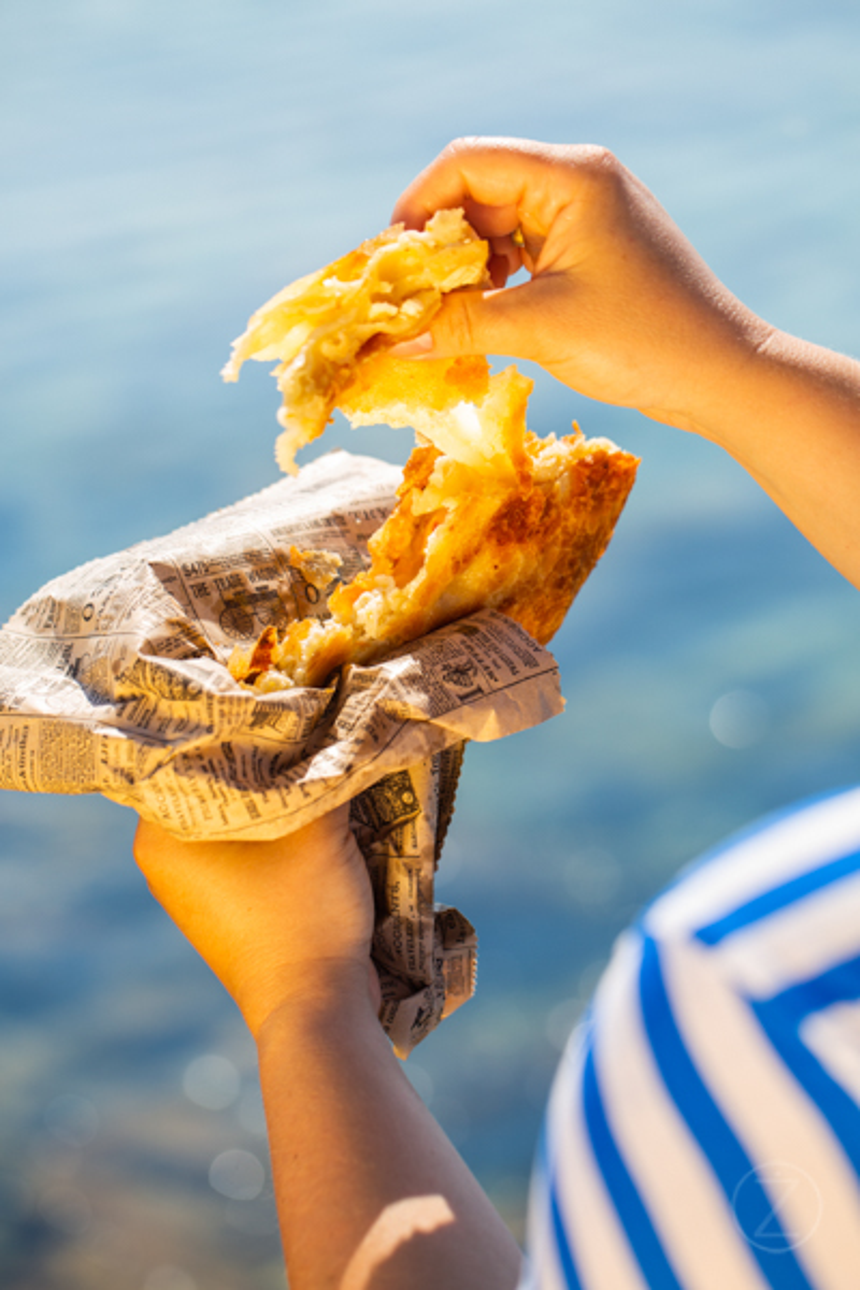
Between the spot at (560, 297) and the torn piece of pastry at (463, 532), the one more in the foreground is the spot at (560, 297).
Out of the spot at (760, 424) and the spot at (411, 609), closest to the camera is the spot at (760, 424).
From the lens, the spot at (347, 1086) is about 17.9 in away.
The distance of the torn piece of pastry at (463, 532) from the spot at (347, 1086) is about 8.7 in.
